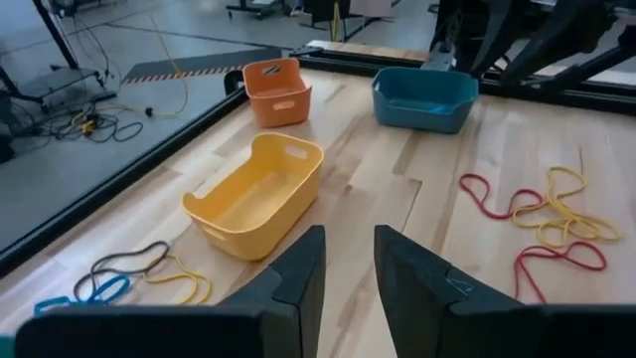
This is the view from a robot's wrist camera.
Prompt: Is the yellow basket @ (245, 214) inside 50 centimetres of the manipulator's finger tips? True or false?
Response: true

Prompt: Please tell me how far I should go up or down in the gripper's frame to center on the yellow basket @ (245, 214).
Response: 11.1 centimetres down

